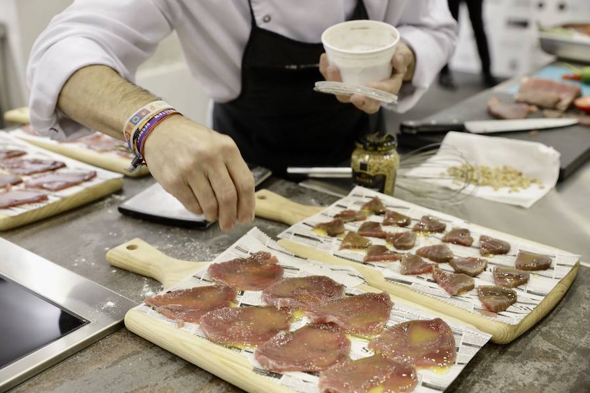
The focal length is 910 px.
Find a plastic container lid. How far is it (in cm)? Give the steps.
Position in the image: (354, 90)
Endpoints: (315, 84), (396, 97)
Span in the image = √((396 - 315)² + (97 - 84)²) = 82 px
Physical span ≈ 11.6 cm
Distance = focal length × physical span / span in the image = 910 × 11.6 / 82 = 128.7 cm
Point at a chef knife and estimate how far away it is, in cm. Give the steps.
Position in the image: (483, 126)
Endpoints: (399, 127), (577, 122)
Span in the image = √((577 - 399)² + (127 - 122)²) = 178 px
Physical span ≈ 32.1 cm
Distance = focal length × physical span / span in the image = 910 × 32.1 / 178 = 164.1 cm
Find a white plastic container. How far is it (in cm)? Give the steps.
Position in the image: (361, 50)
Endpoints: (322, 43), (393, 55)
Span in the image = √((393 - 322)² + (55 - 43)²) = 72 px
Physical span ≈ 10.1 cm
Distance = focal length × physical span / span in the image = 910 × 10.1 / 72 = 127.7 cm
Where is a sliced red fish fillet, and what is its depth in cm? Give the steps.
Position in the image: (304, 349)
Endpoints: (254, 357), (349, 342)
Span in the image = √((349 - 254)² + (357 - 342)²) = 96 px
Physical span ≈ 11.1 cm
Distance = focal length × physical span / span in the image = 910 × 11.1 / 96 = 105.2 cm
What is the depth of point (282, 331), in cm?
108.0
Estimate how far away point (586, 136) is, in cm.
161.9
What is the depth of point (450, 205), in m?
1.422
